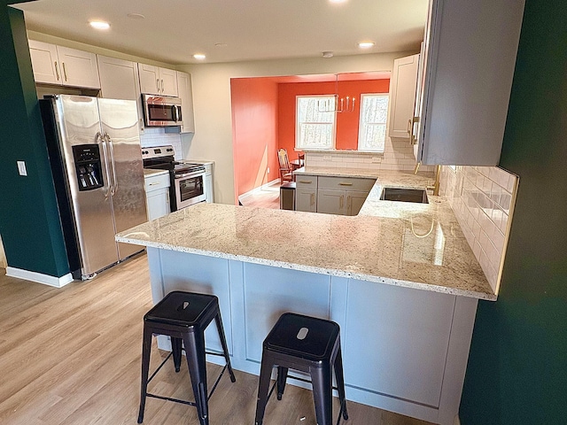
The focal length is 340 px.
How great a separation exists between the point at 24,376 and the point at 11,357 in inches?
10.8

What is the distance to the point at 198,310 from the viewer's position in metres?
1.62

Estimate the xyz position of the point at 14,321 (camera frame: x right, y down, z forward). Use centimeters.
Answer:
(-206, 84, 256)

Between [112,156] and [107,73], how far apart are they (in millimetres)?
1061

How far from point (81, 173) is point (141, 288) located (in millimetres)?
1163

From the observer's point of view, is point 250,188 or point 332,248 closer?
point 332,248

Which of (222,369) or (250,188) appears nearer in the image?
(222,369)

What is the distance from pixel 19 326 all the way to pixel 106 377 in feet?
3.49

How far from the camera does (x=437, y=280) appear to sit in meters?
1.31

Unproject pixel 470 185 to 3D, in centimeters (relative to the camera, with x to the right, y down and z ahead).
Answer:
(100, -14, 178)

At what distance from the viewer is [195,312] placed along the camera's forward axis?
1.59 metres

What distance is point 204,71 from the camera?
194 inches

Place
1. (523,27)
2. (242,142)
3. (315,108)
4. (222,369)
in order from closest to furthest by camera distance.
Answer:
(523,27), (222,369), (242,142), (315,108)

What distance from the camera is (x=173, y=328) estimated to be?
152 centimetres

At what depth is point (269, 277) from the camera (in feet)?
5.86

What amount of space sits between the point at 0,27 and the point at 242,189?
451cm

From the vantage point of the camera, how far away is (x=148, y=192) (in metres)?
3.97

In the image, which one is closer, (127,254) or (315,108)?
(127,254)

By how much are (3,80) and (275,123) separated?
240 inches

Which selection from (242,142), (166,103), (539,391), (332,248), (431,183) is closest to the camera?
(539,391)

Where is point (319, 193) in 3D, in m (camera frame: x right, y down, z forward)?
(0.46, -0.24, 4.25)

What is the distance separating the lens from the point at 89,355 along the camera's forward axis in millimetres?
2193

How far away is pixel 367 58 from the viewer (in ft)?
13.5
